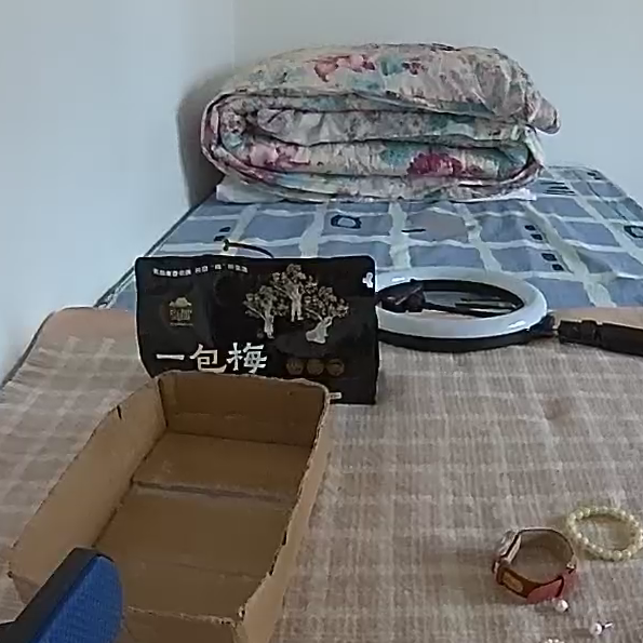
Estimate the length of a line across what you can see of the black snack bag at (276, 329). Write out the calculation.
Actual size ≈ 23.2 cm
Edge pixels: (137, 328), (376, 330)
Size in pixels = √((376 − 137)² + (330 − 328)²) = 239 px
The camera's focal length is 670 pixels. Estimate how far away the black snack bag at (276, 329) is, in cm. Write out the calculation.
Depth = focal length × actual size / size in pixels = 670 × 23.2 / 239 = 65.0 cm
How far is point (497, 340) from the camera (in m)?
0.745
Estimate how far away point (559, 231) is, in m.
1.199
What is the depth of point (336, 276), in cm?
59.6
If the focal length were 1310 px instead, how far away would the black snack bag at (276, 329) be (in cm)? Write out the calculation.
Depth = focal length × actual size / size in pixels = 1310 × 23.2 / 239 = 127.2 cm
